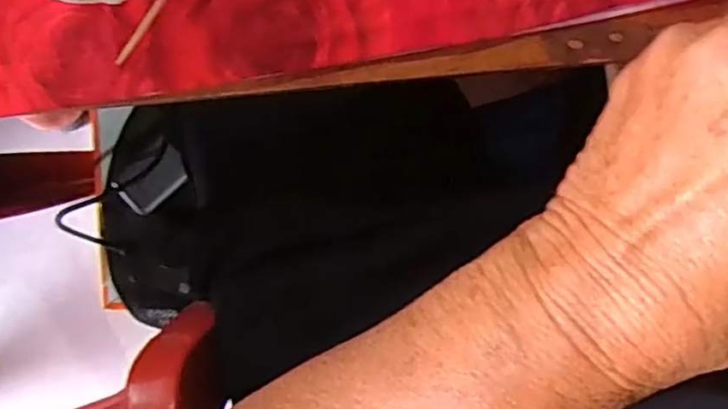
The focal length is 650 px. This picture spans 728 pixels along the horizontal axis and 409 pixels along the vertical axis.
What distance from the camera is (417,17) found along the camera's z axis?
0.27 m

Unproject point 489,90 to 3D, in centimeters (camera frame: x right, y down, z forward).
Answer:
(9.0, -8.2, 45.6)

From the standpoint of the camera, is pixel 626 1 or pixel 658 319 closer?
pixel 658 319

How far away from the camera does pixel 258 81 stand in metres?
0.29

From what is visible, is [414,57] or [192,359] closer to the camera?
[414,57]

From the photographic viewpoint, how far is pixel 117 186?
0.64m

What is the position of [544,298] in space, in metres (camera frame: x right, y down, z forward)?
(0.048, 0.025, 0.171)

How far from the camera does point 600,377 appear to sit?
6.51 inches

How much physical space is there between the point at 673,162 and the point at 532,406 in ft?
0.23

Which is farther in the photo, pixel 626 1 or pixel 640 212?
pixel 626 1

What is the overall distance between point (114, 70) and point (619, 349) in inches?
9.22

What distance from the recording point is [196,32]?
282 mm

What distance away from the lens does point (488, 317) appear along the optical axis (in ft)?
0.58

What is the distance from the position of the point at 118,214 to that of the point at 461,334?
21.36 inches

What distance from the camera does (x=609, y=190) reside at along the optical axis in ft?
0.55

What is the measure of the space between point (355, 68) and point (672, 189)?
0.527ft

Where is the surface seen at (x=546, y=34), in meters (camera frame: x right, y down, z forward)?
(0.078, -0.072, 0.270)

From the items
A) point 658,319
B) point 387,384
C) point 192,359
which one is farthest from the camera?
point 192,359

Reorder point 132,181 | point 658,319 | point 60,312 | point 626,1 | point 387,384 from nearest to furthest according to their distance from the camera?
point 658,319 → point 387,384 → point 626,1 → point 132,181 → point 60,312

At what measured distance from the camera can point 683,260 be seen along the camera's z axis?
0.505 feet

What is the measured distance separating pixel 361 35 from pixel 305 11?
1.06 inches

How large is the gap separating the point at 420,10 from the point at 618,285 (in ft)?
0.51

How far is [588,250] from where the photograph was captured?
0.17 metres
